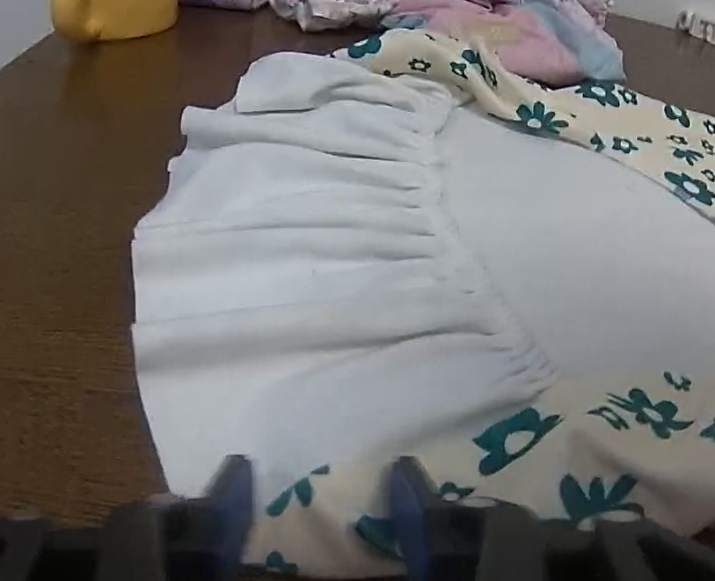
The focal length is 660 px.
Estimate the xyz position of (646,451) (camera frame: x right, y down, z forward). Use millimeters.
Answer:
(78, 42, 160)

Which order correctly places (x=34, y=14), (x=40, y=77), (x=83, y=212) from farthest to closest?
(x=34, y=14) → (x=40, y=77) → (x=83, y=212)

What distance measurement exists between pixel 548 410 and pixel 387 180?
0.466ft

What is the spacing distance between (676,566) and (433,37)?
35.5cm

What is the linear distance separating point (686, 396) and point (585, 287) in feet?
0.229

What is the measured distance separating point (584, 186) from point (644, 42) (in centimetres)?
42.6

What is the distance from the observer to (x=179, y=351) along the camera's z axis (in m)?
0.196

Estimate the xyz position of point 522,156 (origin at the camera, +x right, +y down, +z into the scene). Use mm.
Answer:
(88, -71, 337)

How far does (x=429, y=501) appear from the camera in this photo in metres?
0.113

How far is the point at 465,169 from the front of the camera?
317mm

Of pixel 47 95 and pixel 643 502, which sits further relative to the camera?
pixel 47 95

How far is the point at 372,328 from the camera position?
0.210 meters

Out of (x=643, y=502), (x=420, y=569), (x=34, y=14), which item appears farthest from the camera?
(x=34, y=14)

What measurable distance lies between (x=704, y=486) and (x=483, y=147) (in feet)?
0.744

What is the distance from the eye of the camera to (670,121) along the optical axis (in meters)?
0.394

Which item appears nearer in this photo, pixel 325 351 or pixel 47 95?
pixel 325 351

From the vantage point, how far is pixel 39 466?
165 millimetres

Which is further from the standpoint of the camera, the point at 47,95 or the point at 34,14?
the point at 34,14

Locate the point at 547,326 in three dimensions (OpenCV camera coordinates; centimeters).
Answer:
(6.9, 1.3, 23.2)

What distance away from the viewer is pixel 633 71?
20.50 inches

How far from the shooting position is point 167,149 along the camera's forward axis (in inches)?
12.60

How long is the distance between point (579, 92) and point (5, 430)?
0.365 metres

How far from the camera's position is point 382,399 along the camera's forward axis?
0.613ft
